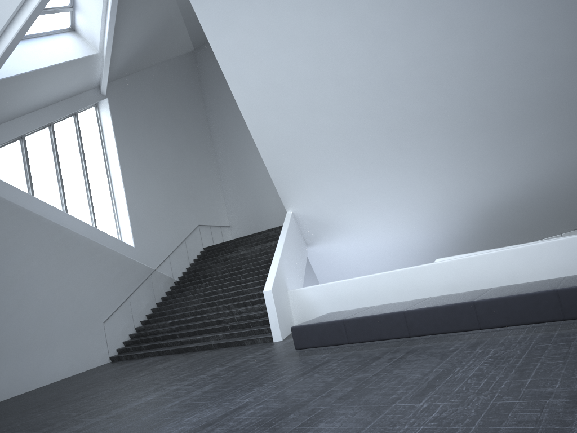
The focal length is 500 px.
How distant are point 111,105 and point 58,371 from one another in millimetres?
10124

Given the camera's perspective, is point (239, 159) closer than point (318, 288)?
No

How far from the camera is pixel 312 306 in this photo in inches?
538

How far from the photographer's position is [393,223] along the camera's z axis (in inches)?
648

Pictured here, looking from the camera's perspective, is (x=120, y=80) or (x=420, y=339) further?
(x=120, y=80)

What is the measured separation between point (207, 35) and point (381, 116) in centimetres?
489

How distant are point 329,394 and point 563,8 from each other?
7982 millimetres

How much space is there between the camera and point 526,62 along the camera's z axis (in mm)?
10154

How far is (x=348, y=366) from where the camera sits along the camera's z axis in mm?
7598

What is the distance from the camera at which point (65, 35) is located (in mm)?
15525

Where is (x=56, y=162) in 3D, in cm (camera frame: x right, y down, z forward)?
(-771, -179, 1658)

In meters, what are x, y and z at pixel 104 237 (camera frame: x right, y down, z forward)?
(-6.30, 0.72, 17.11)

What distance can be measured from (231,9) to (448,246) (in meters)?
9.98

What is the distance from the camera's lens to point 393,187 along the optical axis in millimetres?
14933

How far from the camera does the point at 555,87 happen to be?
1036cm

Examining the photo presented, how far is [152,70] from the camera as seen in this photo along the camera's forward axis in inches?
903

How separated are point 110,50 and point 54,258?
6691mm

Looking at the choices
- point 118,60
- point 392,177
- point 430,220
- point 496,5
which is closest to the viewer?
point 496,5

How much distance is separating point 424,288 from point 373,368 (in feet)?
17.1

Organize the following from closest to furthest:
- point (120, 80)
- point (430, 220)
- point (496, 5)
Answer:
point (496, 5) → point (430, 220) → point (120, 80)

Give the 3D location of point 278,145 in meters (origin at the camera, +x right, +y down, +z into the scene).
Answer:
(-0.30, -2.17, 15.24)

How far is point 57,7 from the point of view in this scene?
14107 mm

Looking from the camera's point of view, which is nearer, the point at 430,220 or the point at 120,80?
the point at 430,220
